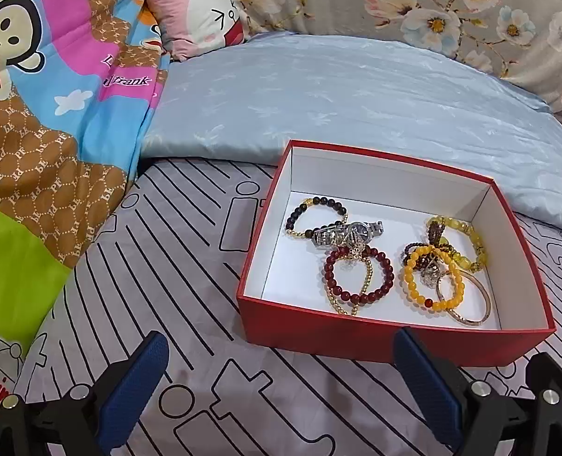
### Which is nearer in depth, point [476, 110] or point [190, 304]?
point [190, 304]

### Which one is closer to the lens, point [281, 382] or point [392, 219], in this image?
point [281, 382]

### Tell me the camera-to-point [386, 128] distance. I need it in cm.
37.3 cm

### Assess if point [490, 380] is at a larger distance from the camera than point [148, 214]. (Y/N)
N

